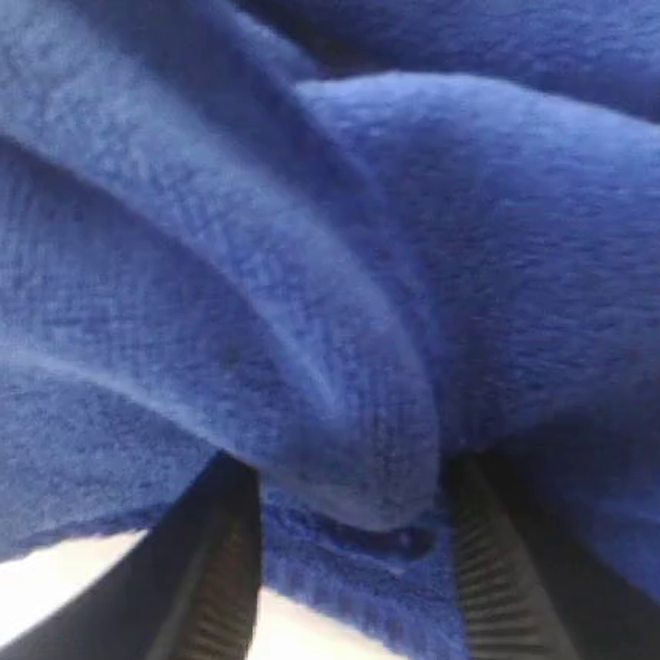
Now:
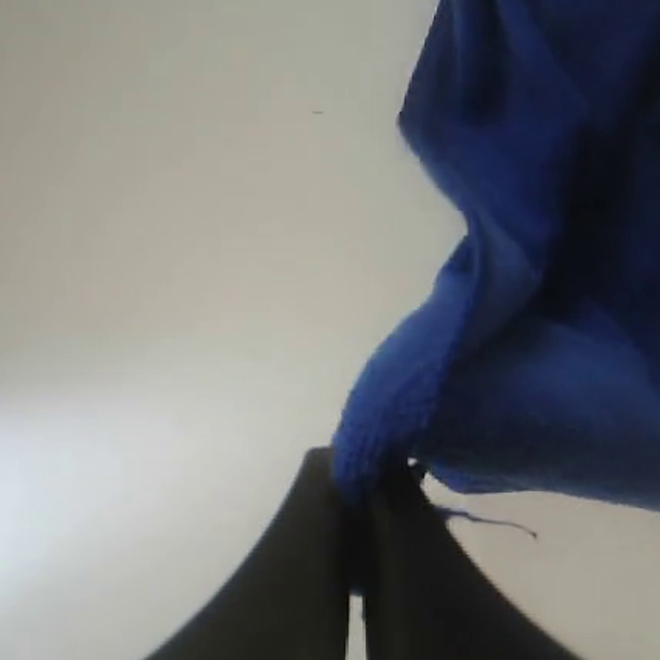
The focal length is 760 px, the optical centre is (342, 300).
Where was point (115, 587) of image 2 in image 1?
out of view
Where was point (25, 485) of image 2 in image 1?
out of view
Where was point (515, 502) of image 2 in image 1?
out of view
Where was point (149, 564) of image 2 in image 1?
out of view
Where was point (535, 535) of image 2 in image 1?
out of view
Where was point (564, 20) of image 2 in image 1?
out of view
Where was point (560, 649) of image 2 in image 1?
on the gripper
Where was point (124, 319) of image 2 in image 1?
out of view
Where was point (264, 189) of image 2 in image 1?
out of view
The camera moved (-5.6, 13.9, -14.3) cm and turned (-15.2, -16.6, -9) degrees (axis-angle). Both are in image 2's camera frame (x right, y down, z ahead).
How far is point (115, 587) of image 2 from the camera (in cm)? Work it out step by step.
Same point in image 1: out of view, so can't triangulate
Depth by eye ~ 42.8 cm
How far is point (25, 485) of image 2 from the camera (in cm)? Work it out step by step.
Same point in image 1: out of view, so can't triangulate
Depth by eye ~ 47.0 cm
